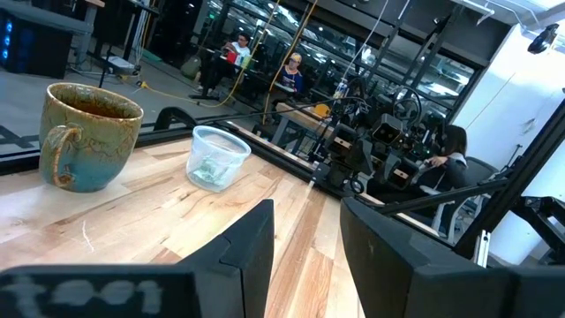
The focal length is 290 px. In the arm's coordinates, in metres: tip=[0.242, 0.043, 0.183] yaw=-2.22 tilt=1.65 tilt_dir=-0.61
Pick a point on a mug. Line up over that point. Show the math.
Mug: pixel (84, 132)
Spot straight below the gripper: below the image
Offset right in the image ≈ -0.202 m
Offset up in the image ≈ 0.198 m
Image right, in the arm's axes = (cos(yaw), sin(yaw)) = (cos(-2.22), sin(-2.22)) = (-0.605, -0.797)
Image up, in the arm's axes = (-sin(yaw), cos(yaw)) = (0.797, -0.605)
Move = offset right × image right + offset up × image up = -0.202 × (-0.605, -0.797) + 0.198 × (0.797, -0.605) = (0.280, 0.041) m
New position = tip + move = (0.242, 0.043) + (0.280, 0.041) = (0.522, 0.084) m
Length of the move = √(0.280² + 0.041²) = 0.283 m
Lined up to begin with (within 0.02 m)? 0.283 ≥ 0.02, so no
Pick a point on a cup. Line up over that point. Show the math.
Cup: pixel (216, 158)
Spot straight below the gripper: below the image
Offset right in the image ≈ -0.081 m
Offset up in the image ≈ 0.359 m
Image right, in the arm's axes = (cos(yaw), sin(yaw)) = (cos(-2.22), sin(-2.22)) = (-0.605, -0.797)
Image up, in the arm's axes = (-sin(yaw), cos(yaw)) = (0.797, -0.605)
Move = offset right × image right + offset up × image up = -0.081 × (-0.605, -0.797) + 0.359 × (0.797, -0.605) = (0.335, -0.153) m
New position = tip + move = (0.242, 0.043) + (0.335, -0.153) = (0.577, -0.110) m
Length of the move = √(0.335² + (-0.153)²) = 0.368 m
Lined up to begin with (within 0.02 m)? 0.368 ≥ 0.02, so no
